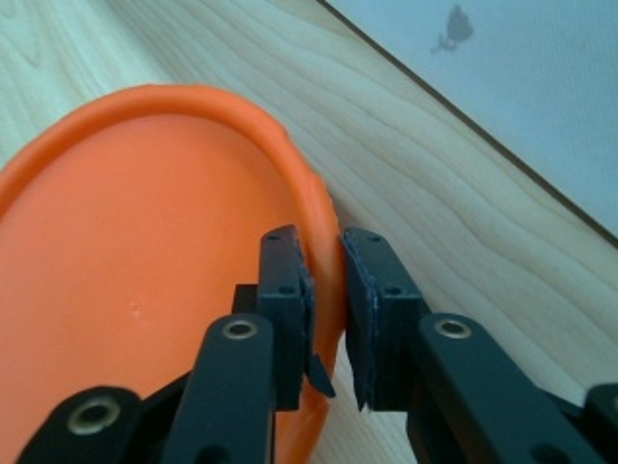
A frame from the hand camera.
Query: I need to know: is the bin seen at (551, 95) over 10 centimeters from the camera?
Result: Yes.
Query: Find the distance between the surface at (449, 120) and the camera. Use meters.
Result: 0.175 meters.
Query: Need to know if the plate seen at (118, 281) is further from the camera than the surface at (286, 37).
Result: No.
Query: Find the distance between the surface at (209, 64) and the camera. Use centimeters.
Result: 19.7 centimeters.
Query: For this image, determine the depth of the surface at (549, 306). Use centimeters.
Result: 14.0 centimeters.
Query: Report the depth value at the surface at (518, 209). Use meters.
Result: 0.156 meters.
